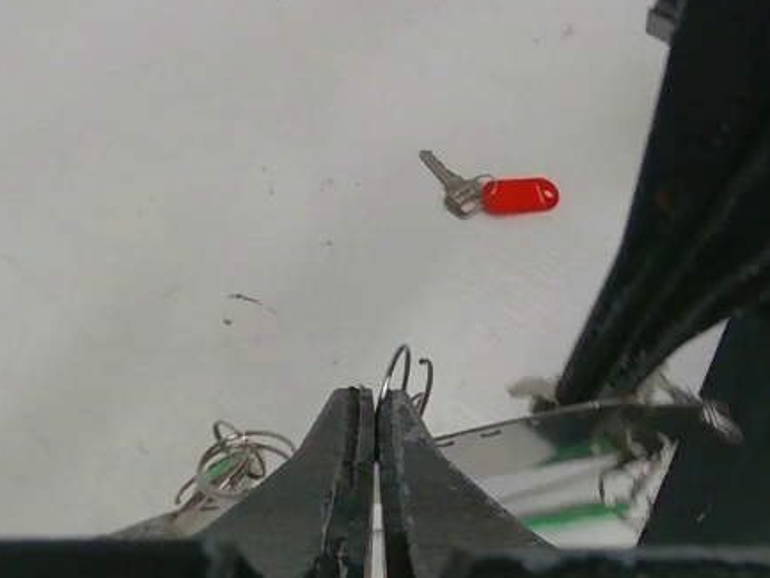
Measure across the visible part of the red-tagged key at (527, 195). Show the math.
Actual size ≈ 4.5 cm
Edge pixels: (481, 195), (557, 195)
Apparent size = 557 − 481 = 76 px
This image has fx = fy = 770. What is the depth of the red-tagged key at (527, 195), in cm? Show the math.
Depth = focal length × actual size ÷ apparent size = 770 × 4.5 ÷ 76 = 45.6 cm
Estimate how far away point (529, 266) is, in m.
0.425
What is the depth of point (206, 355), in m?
0.386
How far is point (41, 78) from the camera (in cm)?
45.7
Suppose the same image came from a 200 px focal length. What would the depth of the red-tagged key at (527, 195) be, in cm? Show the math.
Depth = focal length × actual size ÷ apparent size = 200 × 4.5 ÷ 76 = 11.8 cm
